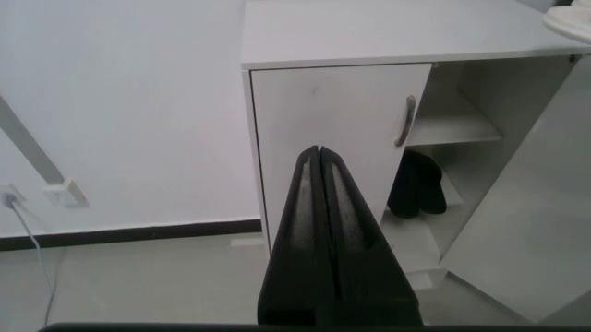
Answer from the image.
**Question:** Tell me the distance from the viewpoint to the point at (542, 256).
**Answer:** 61.1 cm

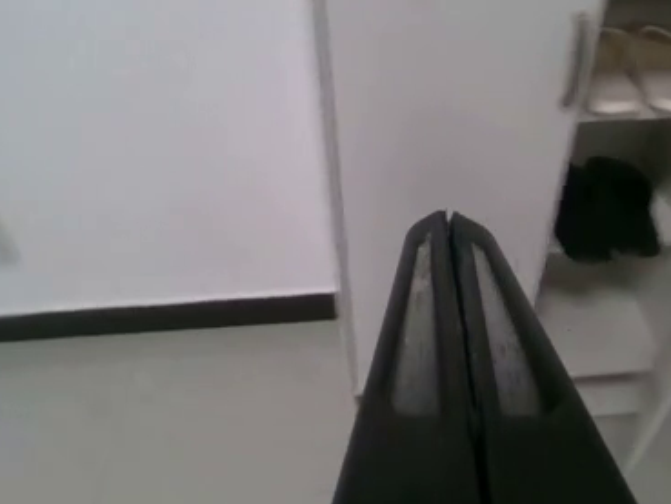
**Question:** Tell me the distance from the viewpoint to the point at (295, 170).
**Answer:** 89.8 cm

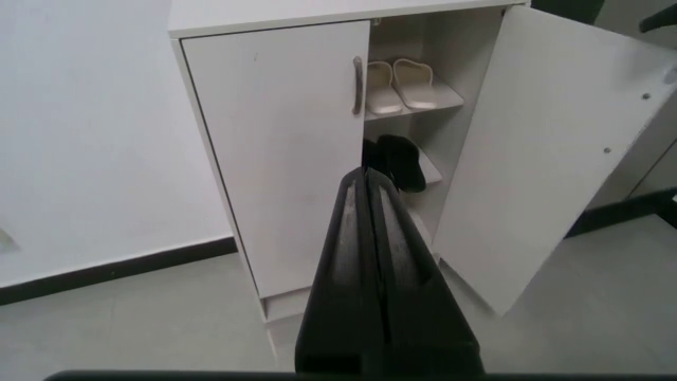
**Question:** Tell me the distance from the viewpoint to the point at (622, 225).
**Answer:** 116.0 cm

